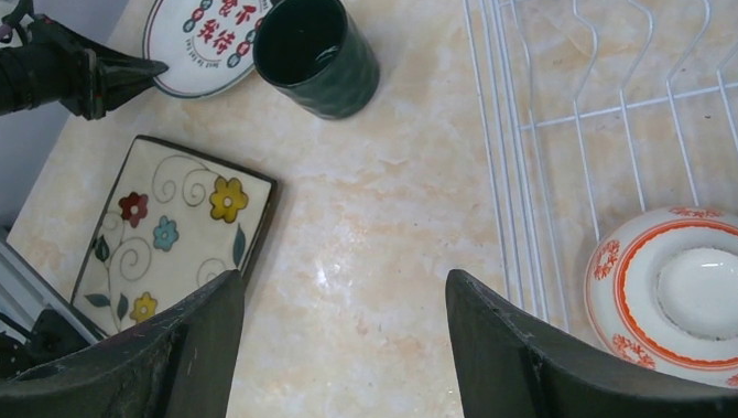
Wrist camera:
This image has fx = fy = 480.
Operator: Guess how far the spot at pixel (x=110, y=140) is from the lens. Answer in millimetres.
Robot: About 579 mm.
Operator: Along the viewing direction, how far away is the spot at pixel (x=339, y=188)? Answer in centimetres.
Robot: About 44.1 cm.
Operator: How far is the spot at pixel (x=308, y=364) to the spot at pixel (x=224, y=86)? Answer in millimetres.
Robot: About 301 mm.
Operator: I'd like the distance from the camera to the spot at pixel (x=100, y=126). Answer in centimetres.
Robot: About 59.3 cm.
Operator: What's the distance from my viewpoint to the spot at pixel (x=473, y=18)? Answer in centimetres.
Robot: About 42.7 cm.
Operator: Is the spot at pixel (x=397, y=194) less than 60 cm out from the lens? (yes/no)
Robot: Yes.
